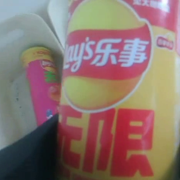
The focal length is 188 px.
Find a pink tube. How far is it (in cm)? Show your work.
Pixel: (41, 86)
Opposite edges: (30, 87), (57, 81)
Size in the image = √((57 − 30)² + (87 − 81)²) = 28 px
True size ≈ 5.3 cm
Distance from the camera = focal length × true size / size in the image = 188 × 5.3 / 28 = 35.6 cm
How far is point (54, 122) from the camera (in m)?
0.096
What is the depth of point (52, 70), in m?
0.397
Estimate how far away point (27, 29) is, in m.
0.410
